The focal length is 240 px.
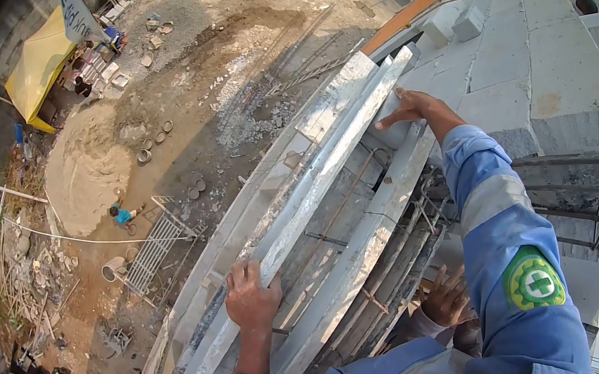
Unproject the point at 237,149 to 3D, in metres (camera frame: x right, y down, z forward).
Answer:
(-1.496, -0.922, 5.647)

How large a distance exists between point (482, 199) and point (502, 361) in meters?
0.165

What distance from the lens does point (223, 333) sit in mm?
398

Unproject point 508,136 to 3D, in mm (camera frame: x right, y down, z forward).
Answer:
(351, -96, 286)

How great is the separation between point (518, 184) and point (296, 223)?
370 millimetres

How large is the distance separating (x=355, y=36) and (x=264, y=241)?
7.261m

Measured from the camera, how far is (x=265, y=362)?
0.335m

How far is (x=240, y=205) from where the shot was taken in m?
3.063

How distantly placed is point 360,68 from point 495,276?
0.590 m

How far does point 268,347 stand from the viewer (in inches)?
14.08

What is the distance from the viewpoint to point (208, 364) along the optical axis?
1.258 ft

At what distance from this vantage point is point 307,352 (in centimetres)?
37.0

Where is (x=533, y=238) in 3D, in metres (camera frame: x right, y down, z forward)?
(0.203, 0.041, 0.130)

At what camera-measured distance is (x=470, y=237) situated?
194 millimetres

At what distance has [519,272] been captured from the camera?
12.5cm

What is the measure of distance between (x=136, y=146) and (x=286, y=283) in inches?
222.70

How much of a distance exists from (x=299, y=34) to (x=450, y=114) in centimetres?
668.6

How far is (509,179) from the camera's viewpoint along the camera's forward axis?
18.1cm

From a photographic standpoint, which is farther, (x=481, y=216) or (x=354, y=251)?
(x=354, y=251)
